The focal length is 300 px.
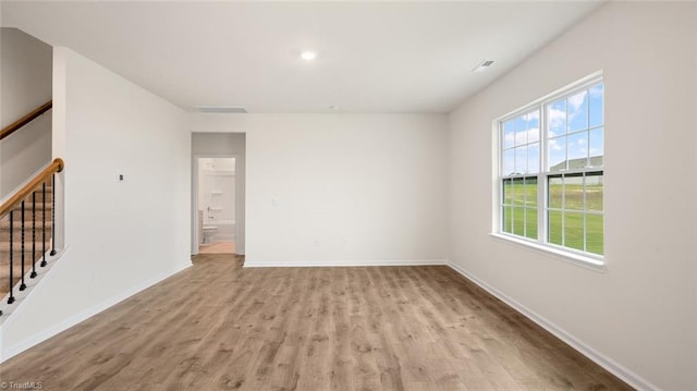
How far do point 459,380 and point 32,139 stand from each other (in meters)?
5.30

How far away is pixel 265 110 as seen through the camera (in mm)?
5105

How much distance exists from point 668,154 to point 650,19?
2.78 ft

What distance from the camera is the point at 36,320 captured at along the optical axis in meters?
2.55

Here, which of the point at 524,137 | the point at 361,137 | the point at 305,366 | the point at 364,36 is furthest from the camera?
the point at 361,137

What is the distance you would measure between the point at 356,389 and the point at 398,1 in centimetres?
267

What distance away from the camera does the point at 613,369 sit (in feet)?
6.87

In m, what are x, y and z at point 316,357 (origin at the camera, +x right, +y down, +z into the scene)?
(-0.25, 1.24, 2.33)

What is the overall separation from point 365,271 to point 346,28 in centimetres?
358

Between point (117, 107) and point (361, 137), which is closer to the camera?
point (117, 107)

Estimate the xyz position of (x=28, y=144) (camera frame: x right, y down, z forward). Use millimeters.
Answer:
(-3899, -624, 3711)

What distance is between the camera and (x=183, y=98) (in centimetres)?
446

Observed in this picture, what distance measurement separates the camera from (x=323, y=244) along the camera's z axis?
5352 mm

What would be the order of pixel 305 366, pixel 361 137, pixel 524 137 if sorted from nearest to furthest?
1. pixel 305 366
2. pixel 524 137
3. pixel 361 137

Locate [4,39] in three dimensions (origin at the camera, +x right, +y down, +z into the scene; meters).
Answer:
(-3.95, -1.79, 3.50)

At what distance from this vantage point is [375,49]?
9.49ft

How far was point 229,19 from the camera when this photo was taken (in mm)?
2371

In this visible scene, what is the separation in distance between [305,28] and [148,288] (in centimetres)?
382

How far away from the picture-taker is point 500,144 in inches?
152

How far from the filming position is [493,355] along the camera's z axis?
235 centimetres

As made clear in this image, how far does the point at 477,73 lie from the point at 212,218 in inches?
322

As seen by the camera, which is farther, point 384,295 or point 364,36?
point 384,295

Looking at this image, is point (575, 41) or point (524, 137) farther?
point (524, 137)
